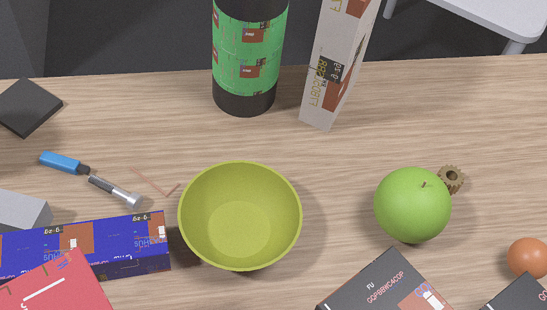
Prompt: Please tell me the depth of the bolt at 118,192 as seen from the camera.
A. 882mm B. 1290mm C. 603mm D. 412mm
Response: C.

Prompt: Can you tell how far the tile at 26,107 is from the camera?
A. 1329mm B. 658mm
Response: B.

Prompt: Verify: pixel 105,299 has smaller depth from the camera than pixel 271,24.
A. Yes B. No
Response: A.

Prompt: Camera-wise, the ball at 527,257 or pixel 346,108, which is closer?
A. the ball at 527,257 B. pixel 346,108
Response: A.

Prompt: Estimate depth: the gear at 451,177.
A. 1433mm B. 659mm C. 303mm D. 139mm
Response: B.

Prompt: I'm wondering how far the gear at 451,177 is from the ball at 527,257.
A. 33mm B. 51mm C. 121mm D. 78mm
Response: C.

